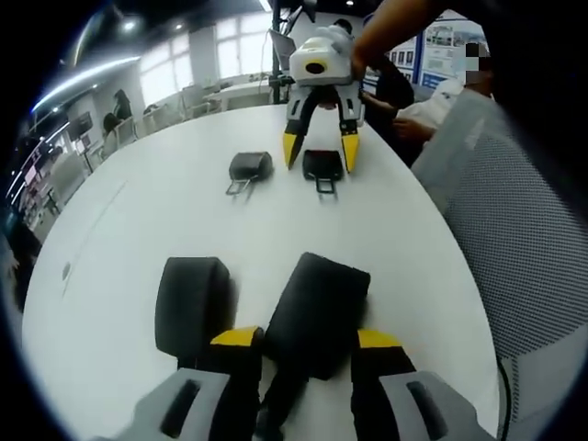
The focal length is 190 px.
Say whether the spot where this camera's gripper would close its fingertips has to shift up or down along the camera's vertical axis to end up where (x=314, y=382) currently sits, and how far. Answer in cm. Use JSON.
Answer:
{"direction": "down", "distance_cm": 3.5}

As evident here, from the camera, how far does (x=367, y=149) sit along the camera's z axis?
0.310m

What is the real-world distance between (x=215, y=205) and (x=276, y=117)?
38.0cm

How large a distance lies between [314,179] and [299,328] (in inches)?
7.20

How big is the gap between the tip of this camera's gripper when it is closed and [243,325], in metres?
0.048

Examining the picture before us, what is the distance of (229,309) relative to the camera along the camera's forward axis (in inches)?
5.21

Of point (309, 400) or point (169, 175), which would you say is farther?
point (169, 175)

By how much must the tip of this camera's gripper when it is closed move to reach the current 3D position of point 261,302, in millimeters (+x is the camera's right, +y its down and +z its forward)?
(-35, -9, 21)

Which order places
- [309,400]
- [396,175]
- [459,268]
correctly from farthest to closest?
[396,175] > [459,268] > [309,400]

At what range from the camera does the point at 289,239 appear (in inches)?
6.94

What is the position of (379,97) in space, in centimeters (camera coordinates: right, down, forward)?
(65.6, -118.3, 125.9)

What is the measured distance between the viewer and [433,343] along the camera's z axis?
108mm

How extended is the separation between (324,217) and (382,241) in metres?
0.062

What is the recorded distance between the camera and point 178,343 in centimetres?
9.1

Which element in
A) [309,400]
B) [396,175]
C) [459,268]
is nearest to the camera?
[309,400]

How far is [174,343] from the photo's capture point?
0.296ft

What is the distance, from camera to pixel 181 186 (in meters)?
0.242

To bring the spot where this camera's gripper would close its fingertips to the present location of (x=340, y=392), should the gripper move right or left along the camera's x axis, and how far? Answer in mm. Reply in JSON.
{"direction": "right", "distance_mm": 20}

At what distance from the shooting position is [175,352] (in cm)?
8.8

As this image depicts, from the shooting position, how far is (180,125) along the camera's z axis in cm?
53.6

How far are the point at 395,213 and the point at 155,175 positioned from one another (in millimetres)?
406

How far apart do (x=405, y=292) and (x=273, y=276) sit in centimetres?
11.0

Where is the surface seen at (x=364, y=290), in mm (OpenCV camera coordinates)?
(38, 34, 113)

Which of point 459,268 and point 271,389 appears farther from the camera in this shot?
point 459,268

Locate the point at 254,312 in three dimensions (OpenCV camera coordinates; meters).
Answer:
(-0.035, 0.056, 0.131)

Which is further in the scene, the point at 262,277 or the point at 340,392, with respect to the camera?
the point at 262,277
